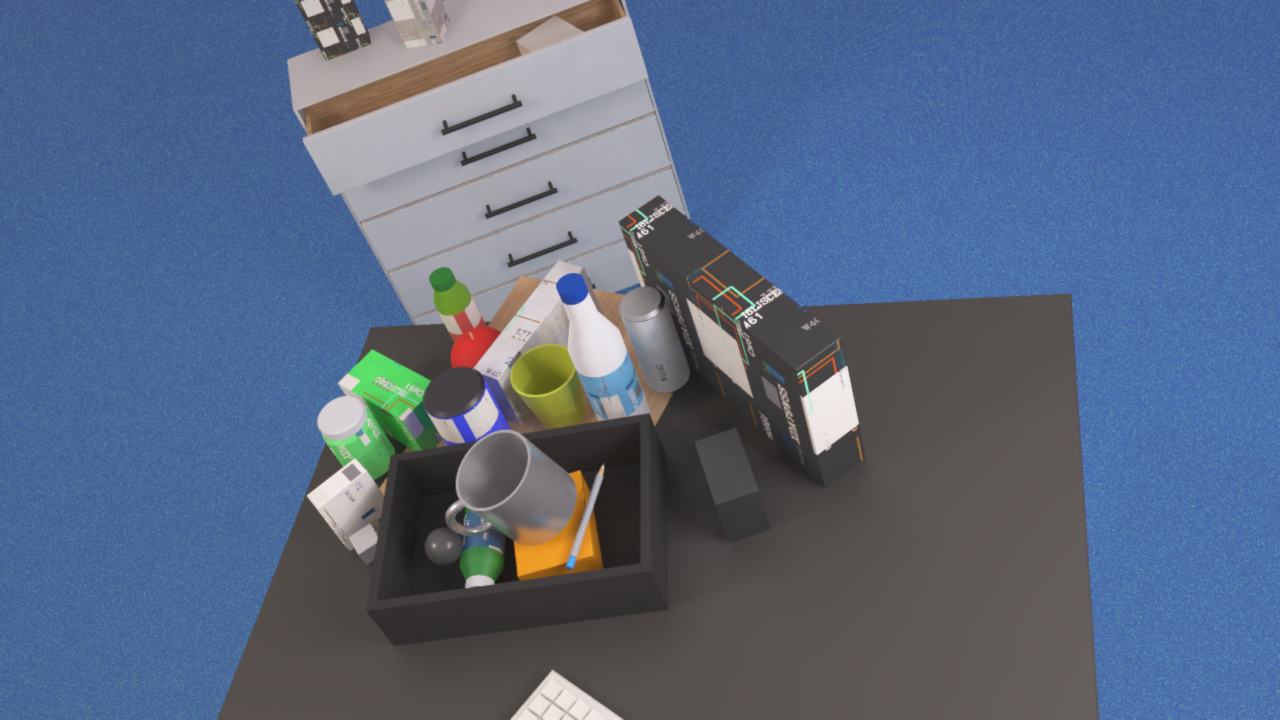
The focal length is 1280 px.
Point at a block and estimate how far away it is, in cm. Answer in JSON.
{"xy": [732, 485], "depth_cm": 130.3}
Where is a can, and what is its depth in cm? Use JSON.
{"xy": [462, 406], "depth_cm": 141.4}
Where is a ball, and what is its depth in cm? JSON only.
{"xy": [443, 546], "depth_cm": 134.9}
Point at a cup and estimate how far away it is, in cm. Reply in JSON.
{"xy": [546, 377], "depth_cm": 151.3}
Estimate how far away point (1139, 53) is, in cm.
293.7
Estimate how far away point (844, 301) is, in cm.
266.4
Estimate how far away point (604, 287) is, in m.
2.825
